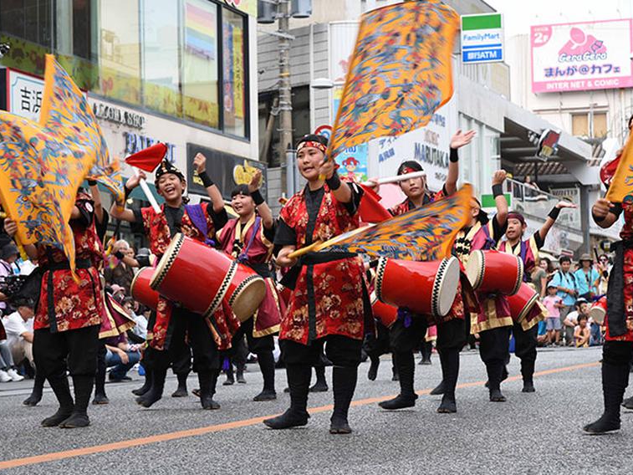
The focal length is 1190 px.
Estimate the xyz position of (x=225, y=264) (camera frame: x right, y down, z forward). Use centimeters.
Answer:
(-54, 16, 706)

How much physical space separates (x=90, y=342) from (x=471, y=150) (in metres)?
31.7

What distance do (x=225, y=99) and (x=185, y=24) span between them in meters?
2.04

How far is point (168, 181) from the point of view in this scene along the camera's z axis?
7706mm

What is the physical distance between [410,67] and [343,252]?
104 centimetres

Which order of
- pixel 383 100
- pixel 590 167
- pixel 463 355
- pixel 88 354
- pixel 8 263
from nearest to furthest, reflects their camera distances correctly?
pixel 383 100, pixel 88 354, pixel 8 263, pixel 463 355, pixel 590 167

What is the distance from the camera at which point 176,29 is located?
21940 millimetres

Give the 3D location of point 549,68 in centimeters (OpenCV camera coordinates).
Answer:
(1393, -1006, 7115)

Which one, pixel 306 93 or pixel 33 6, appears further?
pixel 306 93

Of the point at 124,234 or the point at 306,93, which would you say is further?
the point at 306,93

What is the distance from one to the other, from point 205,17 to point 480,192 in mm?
17577

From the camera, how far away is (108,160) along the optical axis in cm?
693

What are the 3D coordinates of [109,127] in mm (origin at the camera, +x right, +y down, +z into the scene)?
(-3396, -1808, 19456)

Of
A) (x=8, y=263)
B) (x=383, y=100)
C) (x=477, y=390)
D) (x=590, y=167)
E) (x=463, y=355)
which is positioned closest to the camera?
(x=383, y=100)

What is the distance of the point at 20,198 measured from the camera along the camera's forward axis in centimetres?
594

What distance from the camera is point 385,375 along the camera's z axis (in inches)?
487

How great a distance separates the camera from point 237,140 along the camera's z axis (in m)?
24.0

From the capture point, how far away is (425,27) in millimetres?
5796

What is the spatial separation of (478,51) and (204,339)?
24.1m

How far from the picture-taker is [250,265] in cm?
915

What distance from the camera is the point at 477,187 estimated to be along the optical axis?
1508 inches

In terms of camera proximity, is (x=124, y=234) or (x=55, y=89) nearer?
(x=55, y=89)

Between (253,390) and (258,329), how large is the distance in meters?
0.85
